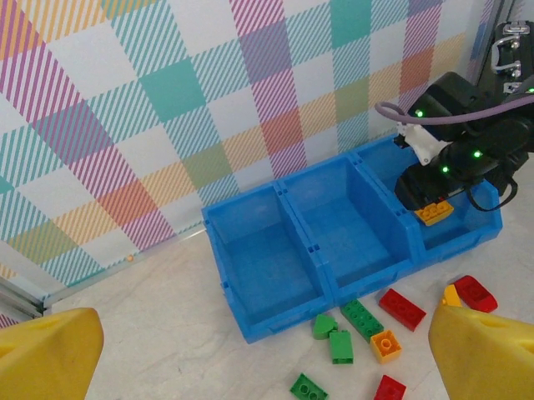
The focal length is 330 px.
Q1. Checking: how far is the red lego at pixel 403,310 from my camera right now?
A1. 51.3 centimeters or so.

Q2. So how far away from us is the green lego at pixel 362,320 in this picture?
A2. I'd estimate 52.0 centimeters.

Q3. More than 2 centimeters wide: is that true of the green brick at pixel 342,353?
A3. Yes

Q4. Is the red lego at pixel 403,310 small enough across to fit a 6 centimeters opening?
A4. Yes

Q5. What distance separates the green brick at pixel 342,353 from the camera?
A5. Estimated at 48.3 centimeters.

